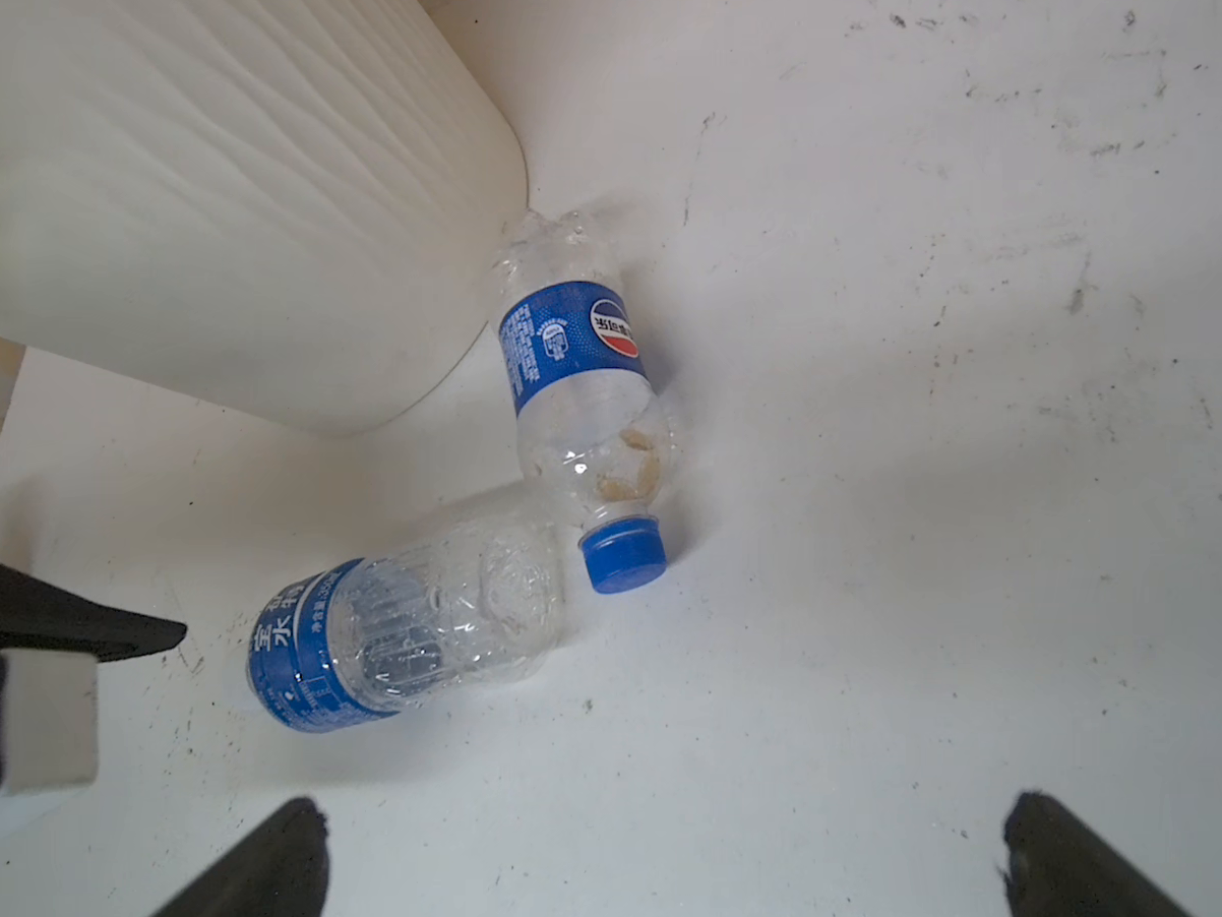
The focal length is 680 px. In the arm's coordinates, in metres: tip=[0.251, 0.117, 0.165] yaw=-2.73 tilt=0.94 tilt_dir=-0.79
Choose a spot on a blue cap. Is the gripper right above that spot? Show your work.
Blue cap: at (620, 547)
Going straight down, the gripper lands at: (875, 791)
Gap right in the picture ~ -0.077 m
Gap up in the picture ~ 0.077 m
Picture right, in the arm's axes = (cos(yaw), sin(yaw)) = (cos(-2.73), sin(-2.73)) = (-0.916, -0.400)
Picture up, in the arm's axes = (-sin(yaw), cos(yaw)) = (0.400, -0.916)
Move = gap right * picture right + gap up * picture up = -0.077 * (-0.916, -0.400) + 0.077 * (0.400, -0.916) = (0.101, -0.040) m
New position = tip + move = (0.251, 0.117) + (0.101, -0.040) = (0.352, 0.077) m
Length of the move = sqrt(0.101**2 + (-0.040)**2) = 0.109 m
Lined up (within 0.02 m)? 0.109 >= 0.02, so no
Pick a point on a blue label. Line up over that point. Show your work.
Blue label: at (566, 330)
Going straight down, the gripper lands at: (875, 791)
Gap right in the picture ~ -0.090 m
Gap up in the picture ~ 0.154 m
Picture right, in the arm's axes = (cos(yaw), sin(yaw)) = (cos(-2.73), sin(-2.73)) = (-0.916, -0.400)
Picture up, in the arm's axes = (-sin(yaw), cos(yaw)) = (0.400, -0.916)
Move = gap right * picture right + gap up * picture up = -0.090 * (-0.916, -0.400) + 0.154 * (0.400, -0.916) = (0.144, -0.105) m
New position = tip + move = (0.251, 0.117) + (0.144, -0.105) = (0.395, 0.012) m
Length of the move = sqrt(0.144**2 + (-0.105)**2) = 0.178 m
Already lined up (within 0.02 m)? 0.178 >= 0.02, so no
